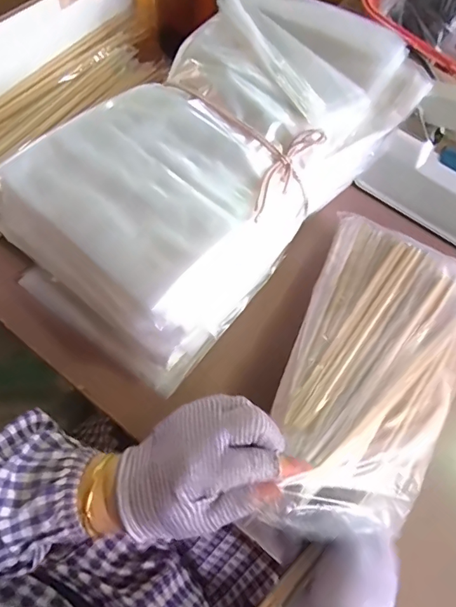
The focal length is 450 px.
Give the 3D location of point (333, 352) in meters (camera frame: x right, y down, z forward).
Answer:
(0.093, 0.043, 0.398)

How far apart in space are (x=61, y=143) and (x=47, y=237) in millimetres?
98

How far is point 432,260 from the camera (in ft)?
1.508

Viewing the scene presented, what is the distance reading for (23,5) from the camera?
51.0 cm

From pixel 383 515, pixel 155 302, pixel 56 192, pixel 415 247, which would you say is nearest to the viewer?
pixel 383 515

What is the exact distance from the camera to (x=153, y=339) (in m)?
0.391

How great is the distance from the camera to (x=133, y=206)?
411mm

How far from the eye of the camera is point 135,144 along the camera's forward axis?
0.440m

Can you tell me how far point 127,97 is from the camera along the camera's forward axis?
471mm

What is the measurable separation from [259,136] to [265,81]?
0.235ft

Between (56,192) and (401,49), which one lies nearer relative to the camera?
(56,192)

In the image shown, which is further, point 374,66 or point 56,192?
point 374,66

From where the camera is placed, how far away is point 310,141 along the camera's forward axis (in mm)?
461

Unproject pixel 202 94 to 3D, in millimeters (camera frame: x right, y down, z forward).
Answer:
(-27, -228, 492)

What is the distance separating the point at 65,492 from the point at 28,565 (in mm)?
58

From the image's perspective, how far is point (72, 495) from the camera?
0.293m

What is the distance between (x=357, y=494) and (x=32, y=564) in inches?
8.95

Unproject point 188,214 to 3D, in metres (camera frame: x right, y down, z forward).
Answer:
(-0.036, -0.082, 0.409)

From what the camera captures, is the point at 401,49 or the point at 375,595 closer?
the point at 375,595

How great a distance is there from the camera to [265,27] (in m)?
0.501

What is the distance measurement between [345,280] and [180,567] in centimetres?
32.8

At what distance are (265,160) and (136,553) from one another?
1.338 ft

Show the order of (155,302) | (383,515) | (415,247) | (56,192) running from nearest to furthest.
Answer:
(383,515) < (155,302) < (56,192) < (415,247)
